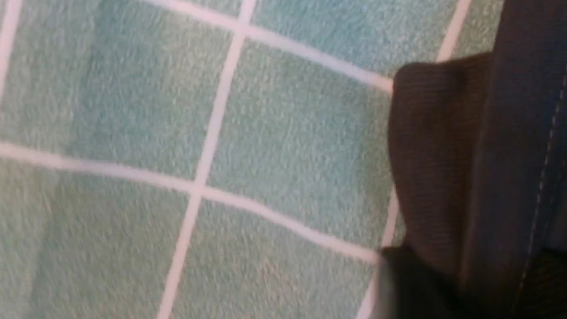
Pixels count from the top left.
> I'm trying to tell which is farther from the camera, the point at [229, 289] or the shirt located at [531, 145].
The point at [229, 289], it's more distant.
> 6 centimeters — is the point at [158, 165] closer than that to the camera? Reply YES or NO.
NO
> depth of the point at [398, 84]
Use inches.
Close to 4.8 inches.
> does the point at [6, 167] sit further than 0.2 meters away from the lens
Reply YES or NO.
NO
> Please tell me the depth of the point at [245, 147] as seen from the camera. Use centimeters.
12.6 centimeters from the camera.
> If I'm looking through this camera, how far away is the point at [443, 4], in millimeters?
That's 121 millimeters.
